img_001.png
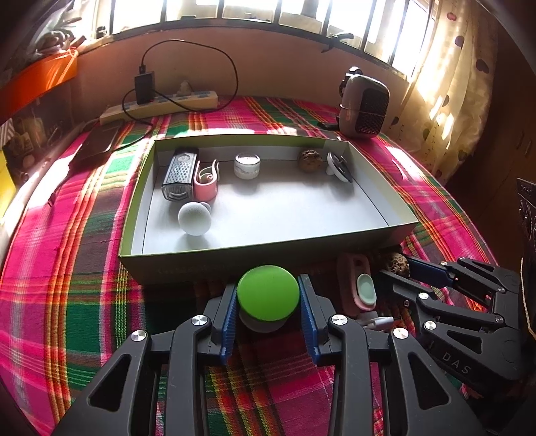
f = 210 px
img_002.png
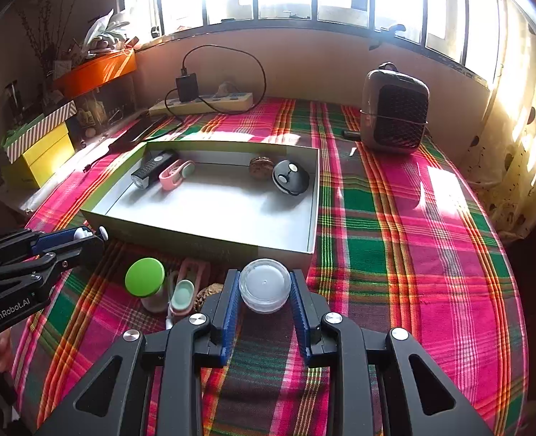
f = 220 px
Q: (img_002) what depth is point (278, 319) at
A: roughly 5.8 inches
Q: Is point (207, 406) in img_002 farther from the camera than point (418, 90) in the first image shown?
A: no
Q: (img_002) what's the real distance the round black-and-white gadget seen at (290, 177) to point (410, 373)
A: roughly 8.1 inches
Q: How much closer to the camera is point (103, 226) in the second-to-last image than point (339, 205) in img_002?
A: 3.3 inches
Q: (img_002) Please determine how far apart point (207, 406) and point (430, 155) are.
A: roughly 19.0 inches
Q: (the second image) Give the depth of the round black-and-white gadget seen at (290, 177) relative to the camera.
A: roughly 9.0 inches
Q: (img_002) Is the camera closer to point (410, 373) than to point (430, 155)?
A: yes
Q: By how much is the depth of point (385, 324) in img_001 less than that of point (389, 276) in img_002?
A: 2.1 inches
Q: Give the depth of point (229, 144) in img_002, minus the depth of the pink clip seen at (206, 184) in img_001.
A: 3.0 inches
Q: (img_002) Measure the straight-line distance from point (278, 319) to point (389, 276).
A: roughly 4.0 inches
